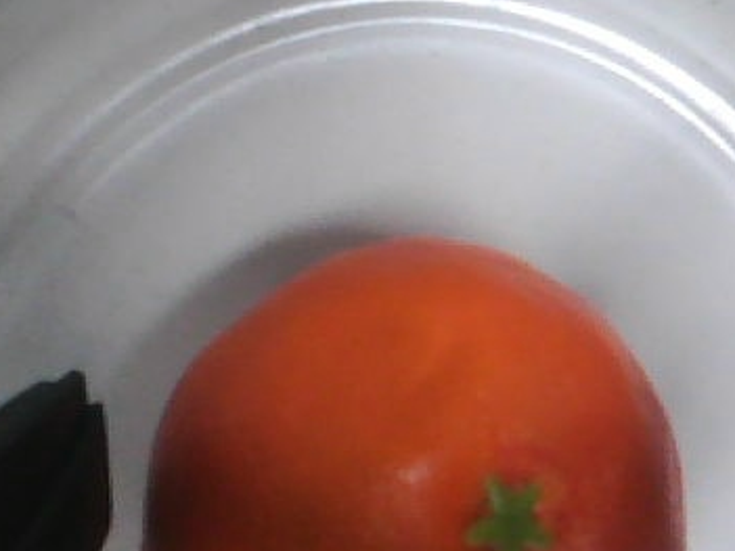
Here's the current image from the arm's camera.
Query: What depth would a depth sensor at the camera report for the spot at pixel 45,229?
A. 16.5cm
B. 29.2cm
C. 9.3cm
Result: A. 16.5cm
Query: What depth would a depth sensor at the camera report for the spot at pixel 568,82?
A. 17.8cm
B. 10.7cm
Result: A. 17.8cm
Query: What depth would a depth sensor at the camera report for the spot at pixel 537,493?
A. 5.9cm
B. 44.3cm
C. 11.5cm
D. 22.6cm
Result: C. 11.5cm
